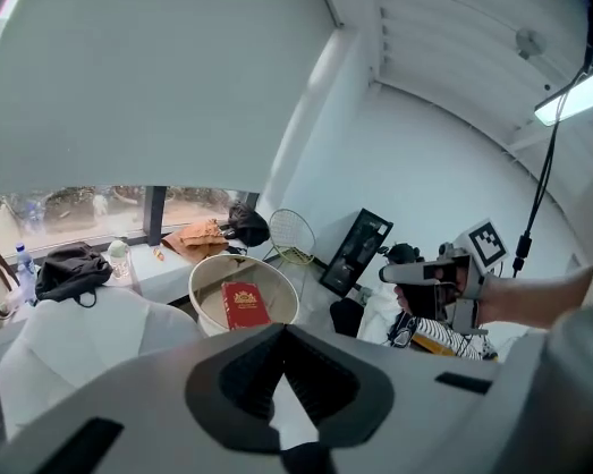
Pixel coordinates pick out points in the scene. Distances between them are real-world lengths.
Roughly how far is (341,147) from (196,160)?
1.886 m

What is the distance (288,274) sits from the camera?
192.1 cm

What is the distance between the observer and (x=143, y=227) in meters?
0.816

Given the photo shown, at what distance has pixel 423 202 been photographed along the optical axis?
6.250 ft

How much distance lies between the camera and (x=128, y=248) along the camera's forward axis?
56.6 cm

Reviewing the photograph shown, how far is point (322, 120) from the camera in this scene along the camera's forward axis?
1.383 meters

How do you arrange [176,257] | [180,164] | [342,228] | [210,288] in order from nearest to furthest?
[180,164] → [176,257] → [210,288] → [342,228]

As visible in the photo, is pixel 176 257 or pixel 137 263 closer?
pixel 137 263

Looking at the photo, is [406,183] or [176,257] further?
[406,183]

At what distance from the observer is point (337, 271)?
6.699 feet

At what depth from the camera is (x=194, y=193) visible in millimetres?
1257

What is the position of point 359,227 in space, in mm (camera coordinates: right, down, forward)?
(713, -111, 1879)

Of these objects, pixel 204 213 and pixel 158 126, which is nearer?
pixel 158 126

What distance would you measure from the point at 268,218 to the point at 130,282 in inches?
46.91

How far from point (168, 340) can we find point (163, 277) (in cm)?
38.4

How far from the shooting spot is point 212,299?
97.0cm

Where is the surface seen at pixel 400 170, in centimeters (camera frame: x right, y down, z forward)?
(131.7, -83.8, 193.6)

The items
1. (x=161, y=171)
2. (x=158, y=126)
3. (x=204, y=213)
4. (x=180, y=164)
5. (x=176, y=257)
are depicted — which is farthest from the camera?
(x=204, y=213)

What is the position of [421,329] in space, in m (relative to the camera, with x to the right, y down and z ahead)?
(1.335, 0.956, 1.469)

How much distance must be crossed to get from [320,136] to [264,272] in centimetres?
132.8

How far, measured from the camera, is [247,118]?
0.948 m

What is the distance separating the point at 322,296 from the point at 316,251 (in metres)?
0.747

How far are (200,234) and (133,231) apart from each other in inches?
16.79
